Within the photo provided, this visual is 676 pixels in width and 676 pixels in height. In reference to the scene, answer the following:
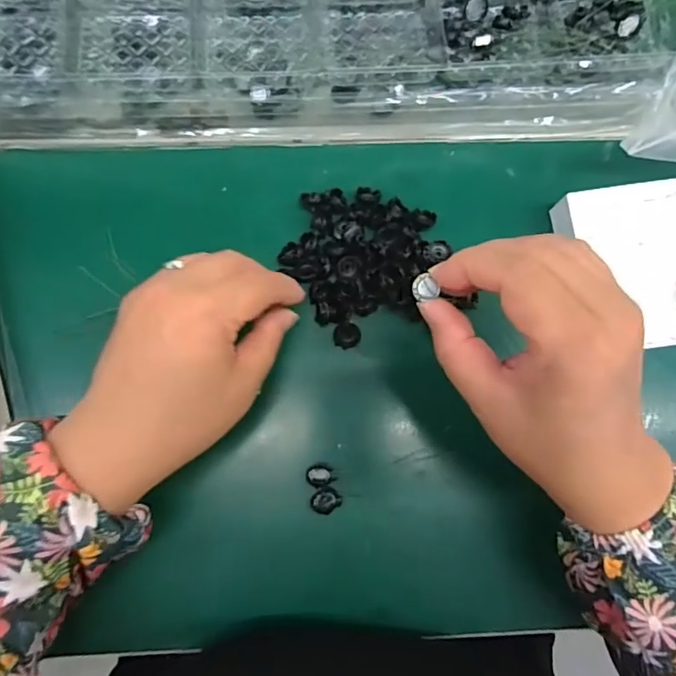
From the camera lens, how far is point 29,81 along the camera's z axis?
29.3cm

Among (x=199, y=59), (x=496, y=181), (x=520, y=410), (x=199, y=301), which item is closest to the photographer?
(x=520, y=410)

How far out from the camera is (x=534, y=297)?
18.6 centimetres

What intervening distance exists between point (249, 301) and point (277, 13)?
198mm

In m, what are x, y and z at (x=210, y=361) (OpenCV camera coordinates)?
(-0.054, 0.010, 0.222)

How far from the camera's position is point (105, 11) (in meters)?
0.308

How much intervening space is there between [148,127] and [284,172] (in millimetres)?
93

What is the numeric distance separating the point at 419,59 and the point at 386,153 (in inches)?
2.27

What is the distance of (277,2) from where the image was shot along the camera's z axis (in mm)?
318

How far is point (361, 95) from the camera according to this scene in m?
0.332

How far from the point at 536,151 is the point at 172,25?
0.243 metres

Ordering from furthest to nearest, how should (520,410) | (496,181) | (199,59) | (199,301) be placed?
1. (496,181)
2. (199,59)
3. (199,301)
4. (520,410)

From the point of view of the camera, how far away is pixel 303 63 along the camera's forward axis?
311mm

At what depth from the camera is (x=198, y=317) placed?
0.220 meters

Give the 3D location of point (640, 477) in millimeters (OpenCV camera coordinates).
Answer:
(126, 58, 212)

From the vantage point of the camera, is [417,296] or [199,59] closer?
[417,296]

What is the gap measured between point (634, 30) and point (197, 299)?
302mm

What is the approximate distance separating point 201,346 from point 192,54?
0.635 ft

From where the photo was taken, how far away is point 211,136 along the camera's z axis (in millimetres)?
337

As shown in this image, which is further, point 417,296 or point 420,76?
point 420,76

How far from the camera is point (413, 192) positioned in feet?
1.100

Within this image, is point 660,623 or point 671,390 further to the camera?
point 671,390

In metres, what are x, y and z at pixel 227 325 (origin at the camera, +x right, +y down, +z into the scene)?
(-0.048, -0.006, 0.227)
